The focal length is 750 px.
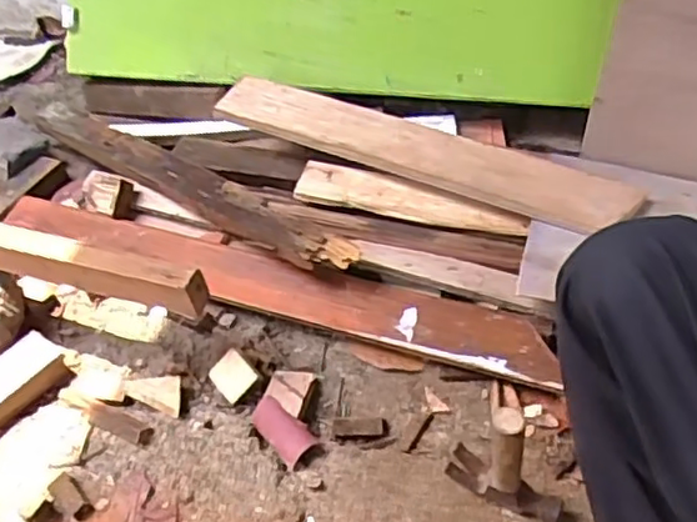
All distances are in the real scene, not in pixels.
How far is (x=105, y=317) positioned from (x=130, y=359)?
0.279ft

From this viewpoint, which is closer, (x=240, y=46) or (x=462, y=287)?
(x=462, y=287)

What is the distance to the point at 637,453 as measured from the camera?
436 mm

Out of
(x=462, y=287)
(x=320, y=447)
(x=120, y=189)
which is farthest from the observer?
(x=120, y=189)

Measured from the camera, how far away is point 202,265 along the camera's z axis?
104.3 centimetres

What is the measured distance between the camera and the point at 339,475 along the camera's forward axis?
858 mm

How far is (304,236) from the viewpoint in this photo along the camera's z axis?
0.982m

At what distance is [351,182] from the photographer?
1.078 metres

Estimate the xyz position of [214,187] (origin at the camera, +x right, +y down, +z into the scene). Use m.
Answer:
(-0.195, -0.106, 1.082)

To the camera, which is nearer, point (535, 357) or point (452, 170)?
point (535, 357)

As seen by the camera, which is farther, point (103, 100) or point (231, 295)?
point (103, 100)

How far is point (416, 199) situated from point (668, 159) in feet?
1.227

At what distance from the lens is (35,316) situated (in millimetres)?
1054

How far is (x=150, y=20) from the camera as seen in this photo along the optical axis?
125.2 centimetres

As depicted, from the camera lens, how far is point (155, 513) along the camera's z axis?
844 millimetres

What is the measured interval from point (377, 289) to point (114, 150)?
19.63 inches

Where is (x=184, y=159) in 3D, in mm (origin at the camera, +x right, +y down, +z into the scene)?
(-253, -157, 1146)

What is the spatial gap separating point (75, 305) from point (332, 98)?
0.485 meters

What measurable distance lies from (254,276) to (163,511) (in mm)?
328

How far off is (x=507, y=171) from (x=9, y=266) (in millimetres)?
669

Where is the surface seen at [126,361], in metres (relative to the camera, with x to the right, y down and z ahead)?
(-0.301, 0.136, 1.011)

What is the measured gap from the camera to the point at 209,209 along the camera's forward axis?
1.051 m

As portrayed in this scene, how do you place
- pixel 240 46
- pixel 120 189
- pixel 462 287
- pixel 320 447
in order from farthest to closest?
pixel 240 46, pixel 120 189, pixel 462 287, pixel 320 447
